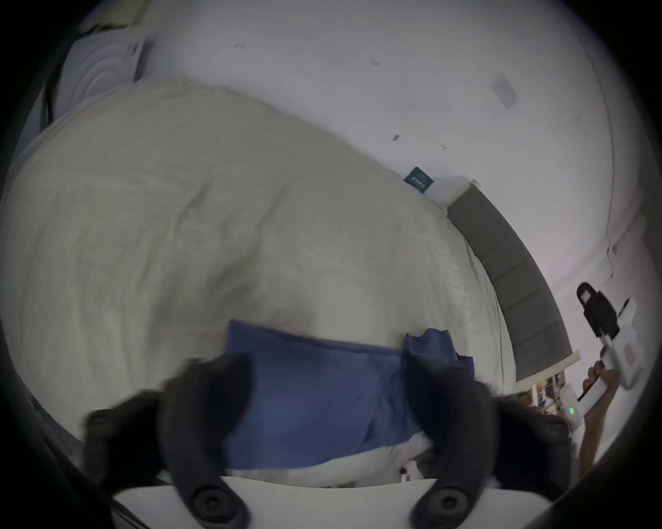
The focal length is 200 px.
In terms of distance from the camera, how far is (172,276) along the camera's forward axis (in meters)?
0.166

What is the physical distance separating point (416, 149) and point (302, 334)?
1.189 meters

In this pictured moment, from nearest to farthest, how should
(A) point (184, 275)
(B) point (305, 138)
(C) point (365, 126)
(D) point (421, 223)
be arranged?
(A) point (184, 275)
(B) point (305, 138)
(D) point (421, 223)
(C) point (365, 126)

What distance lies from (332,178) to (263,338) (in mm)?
436

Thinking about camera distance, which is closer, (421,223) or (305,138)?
(305,138)

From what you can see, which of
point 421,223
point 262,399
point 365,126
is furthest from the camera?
point 365,126

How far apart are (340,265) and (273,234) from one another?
0.382 ft

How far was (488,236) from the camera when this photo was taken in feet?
2.732

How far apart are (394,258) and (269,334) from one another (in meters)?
0.322

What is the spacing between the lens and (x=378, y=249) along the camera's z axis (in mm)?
408

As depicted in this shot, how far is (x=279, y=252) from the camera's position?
0.868 feet

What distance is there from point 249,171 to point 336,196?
0.670 ft

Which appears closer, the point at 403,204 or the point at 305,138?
the point at 305,138

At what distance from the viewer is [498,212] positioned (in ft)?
2.655

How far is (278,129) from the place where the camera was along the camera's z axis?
0.528 m

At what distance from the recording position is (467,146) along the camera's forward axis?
88.4cm

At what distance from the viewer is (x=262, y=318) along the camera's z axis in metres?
0.203

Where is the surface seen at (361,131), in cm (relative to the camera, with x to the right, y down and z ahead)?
(16.5, -72.6, 89.6)

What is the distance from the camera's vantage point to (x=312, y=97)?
0.744 m

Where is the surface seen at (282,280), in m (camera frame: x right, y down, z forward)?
(-0.062, 0.020, 0.244)

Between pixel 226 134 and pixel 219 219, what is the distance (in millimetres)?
300

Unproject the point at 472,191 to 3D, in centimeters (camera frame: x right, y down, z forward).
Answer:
(91.2, -48.0, 100.2)

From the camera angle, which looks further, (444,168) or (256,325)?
(444,168)
